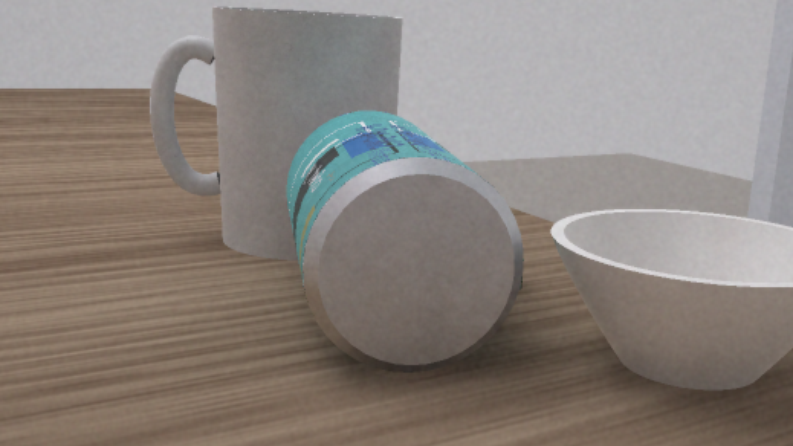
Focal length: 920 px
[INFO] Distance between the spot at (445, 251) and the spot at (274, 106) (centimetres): 14.2 cm
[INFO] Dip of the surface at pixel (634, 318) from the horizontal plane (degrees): 58 deg
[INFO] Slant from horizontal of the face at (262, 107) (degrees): 88 deg
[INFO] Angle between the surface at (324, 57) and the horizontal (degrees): 89 deg
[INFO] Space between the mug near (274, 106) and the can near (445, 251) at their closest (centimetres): 0.7 cm
